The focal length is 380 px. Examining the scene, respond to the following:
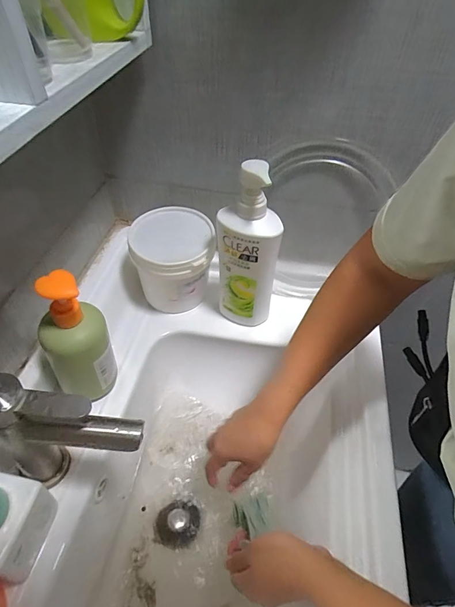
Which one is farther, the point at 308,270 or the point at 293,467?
the point at 308,270

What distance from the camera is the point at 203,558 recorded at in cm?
48.3

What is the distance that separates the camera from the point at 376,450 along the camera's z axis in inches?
17.41

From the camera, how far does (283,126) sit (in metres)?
0.512

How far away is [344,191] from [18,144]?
43.3 centimetres

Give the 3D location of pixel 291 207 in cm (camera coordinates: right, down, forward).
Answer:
(9.7, -14.7, 57.3)

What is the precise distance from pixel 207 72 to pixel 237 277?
26.9 centimetres

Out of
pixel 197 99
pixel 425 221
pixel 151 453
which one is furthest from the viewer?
pixel 151 453

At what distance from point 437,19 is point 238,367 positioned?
50.0cm

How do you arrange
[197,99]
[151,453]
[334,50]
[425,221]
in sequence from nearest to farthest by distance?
[425,221]
[334,50]
[197,99]
[151,453]

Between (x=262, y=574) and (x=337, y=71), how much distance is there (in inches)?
21.68

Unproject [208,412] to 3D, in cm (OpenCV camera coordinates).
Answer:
(-3.1, 17.8, 61.4)

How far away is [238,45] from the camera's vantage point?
46.2 cm

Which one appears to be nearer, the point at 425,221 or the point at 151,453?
the point at 425,221

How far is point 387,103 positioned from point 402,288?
245 mm

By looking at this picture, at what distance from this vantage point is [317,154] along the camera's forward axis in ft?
1.713

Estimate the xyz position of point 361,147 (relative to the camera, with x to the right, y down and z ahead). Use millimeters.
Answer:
(180, -210, 505)

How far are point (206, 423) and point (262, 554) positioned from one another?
10.16 inches

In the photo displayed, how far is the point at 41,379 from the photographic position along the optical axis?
46.3cm

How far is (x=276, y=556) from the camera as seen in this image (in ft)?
1.147

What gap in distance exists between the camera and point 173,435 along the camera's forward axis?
0.592 metres

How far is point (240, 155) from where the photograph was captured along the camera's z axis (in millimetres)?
550
